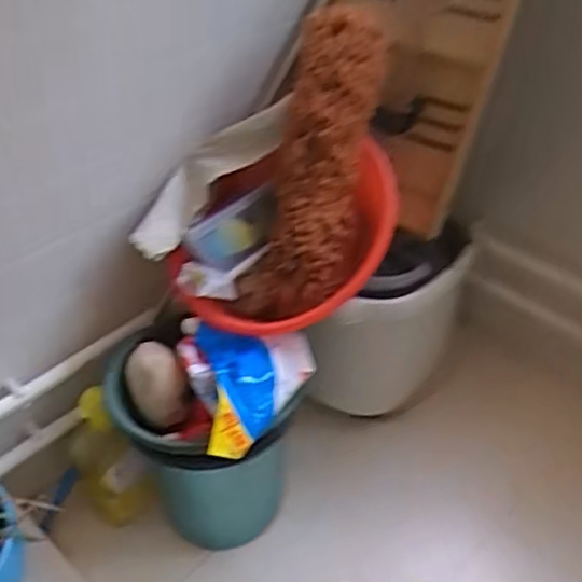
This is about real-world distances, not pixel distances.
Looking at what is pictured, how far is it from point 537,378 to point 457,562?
319 millimetres

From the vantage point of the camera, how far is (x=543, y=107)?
111.5cm

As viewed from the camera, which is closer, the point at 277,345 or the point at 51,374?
the point at 277,345

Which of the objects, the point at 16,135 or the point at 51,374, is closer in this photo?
the point at 16,135

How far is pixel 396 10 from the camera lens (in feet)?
2.85

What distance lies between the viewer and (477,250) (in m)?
1.15

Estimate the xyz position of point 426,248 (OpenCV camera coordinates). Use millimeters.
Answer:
(199, -63, 1067)

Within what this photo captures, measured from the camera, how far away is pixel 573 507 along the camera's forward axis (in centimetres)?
114.4

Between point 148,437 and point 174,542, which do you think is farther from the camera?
point 174,542

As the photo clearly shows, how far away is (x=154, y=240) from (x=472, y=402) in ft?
1.94

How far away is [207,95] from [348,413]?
22.01 inches

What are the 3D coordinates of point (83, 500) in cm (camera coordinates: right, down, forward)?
(-31.5, 31.8, 111.8)

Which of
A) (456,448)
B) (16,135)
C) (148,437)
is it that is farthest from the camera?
(456,448)

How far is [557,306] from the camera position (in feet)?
3.88

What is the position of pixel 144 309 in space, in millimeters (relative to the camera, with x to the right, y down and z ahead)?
(-225, 29, 1124)

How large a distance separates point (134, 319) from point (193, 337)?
190 mm

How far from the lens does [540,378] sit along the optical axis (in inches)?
47.06

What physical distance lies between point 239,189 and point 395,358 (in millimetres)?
381

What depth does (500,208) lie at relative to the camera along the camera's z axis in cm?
123.8

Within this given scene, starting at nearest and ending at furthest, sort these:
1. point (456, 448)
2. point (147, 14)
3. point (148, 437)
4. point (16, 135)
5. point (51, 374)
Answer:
point (147, 14) → point (16, 135) → point (148, 437) → point (51, 374) → point (456, 448)

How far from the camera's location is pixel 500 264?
116.9cm

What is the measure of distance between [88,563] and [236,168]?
2.048 ft

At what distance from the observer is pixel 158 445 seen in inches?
35.11
